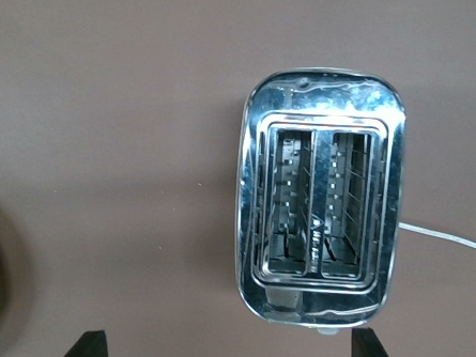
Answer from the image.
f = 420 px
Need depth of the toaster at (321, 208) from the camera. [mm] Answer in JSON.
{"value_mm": 393}

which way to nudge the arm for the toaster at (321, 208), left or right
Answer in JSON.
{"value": "right"}

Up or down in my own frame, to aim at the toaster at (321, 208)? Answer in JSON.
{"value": "up"}

